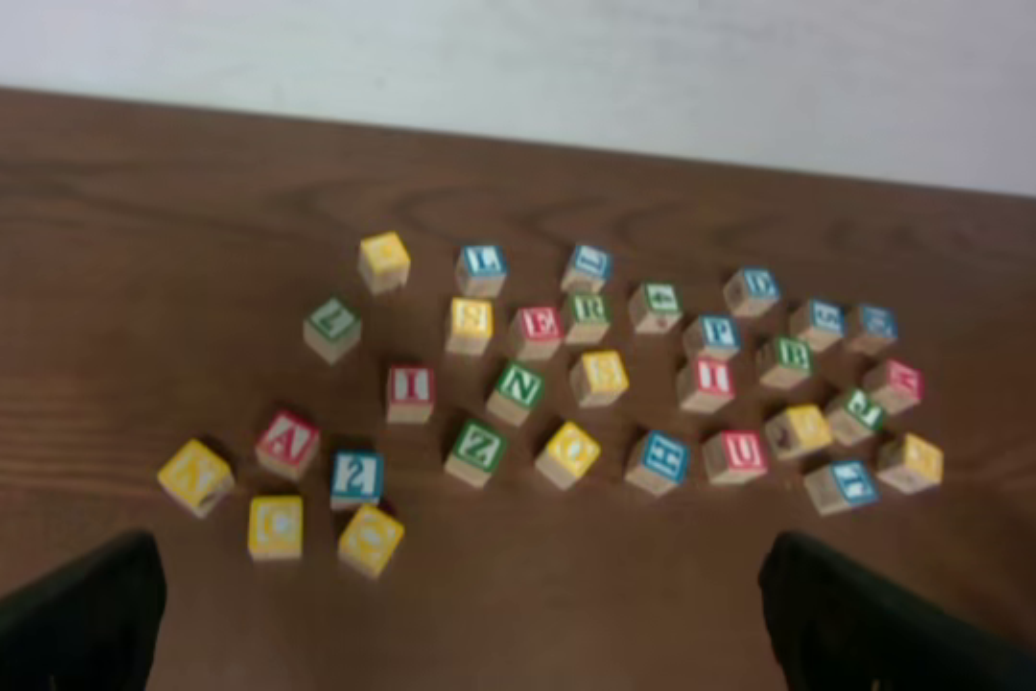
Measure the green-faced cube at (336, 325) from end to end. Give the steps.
Real size: about 3.7 cm
Edges: (314, 348), (351, 311)
Size in pixels = sqrt((351 - 314)^2 + (348 - 311)^2) = 52 px
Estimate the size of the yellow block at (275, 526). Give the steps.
Real size: about 3.4 cm
Edges: (275, 498), (275, 557)
Size in pixels = 557 - 498 = 59 px
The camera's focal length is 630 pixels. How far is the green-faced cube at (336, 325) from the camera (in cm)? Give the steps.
Distance = focal length * real size / size in pixels = 630 * 3.7 / 52 = 44.8 cm
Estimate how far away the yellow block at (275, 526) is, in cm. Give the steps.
Distance = focal length * real size / size in pixels = 630 * 3.4 / 59 = 36.3 cm
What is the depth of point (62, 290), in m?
0.444
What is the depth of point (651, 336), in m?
0.526
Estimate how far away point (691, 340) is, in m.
0.515
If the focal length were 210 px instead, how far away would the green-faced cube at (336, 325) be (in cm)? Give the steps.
Distance = focal length * real size / size in pixels = 210 * 3.7 / 52 = 14.9 cm
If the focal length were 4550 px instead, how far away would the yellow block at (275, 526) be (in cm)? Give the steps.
Distance = focal length * real size / size in pixels = 4550 * 3.4 / 59 = 262.2 cm
